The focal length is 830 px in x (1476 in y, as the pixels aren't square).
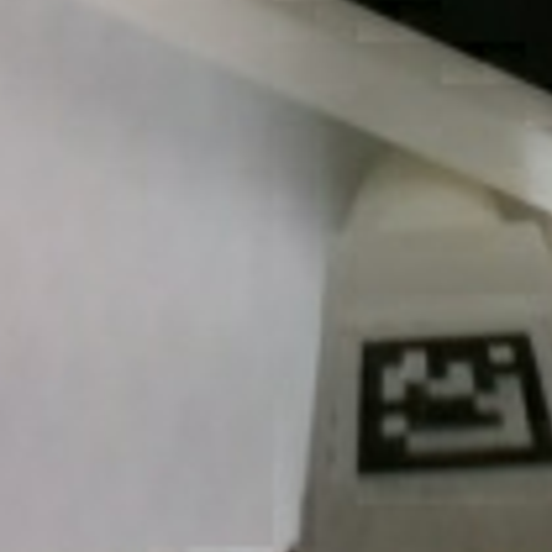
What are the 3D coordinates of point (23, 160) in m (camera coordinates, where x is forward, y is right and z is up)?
(0.162, -0.046, 0.012)

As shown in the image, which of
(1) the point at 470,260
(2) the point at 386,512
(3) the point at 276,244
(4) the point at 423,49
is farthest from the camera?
(3) the point at 276,244

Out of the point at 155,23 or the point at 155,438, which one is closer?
the point at 155,23

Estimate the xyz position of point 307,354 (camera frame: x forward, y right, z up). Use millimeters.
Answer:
(160, 6, -8)

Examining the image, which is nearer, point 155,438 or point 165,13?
point 165,13

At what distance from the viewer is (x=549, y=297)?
0.310ft

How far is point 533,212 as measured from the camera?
0.367 ft

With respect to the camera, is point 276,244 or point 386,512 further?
point 276,244

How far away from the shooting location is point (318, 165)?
0.154 metres

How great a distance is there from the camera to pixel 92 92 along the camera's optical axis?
0.158 metres

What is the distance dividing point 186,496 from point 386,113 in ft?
0.228

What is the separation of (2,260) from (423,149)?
8.8 centimetres

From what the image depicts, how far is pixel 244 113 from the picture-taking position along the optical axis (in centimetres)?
15.4

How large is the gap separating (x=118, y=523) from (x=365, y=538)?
0.107 meters

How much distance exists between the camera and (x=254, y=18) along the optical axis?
13.0cm

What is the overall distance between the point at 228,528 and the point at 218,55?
0.059 meters

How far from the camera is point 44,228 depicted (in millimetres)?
164

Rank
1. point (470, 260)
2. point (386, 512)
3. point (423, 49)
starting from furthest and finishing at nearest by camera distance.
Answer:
1. point (423, 49)
2. point (470, 260)
3. point (386, 512)

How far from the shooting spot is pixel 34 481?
0.172 meters

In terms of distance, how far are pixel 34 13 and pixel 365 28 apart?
62mm

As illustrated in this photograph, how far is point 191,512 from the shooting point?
0.550 ft

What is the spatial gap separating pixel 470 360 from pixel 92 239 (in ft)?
0.305

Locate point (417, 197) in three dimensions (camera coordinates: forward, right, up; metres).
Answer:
(0.118, 0.020, 0.006)
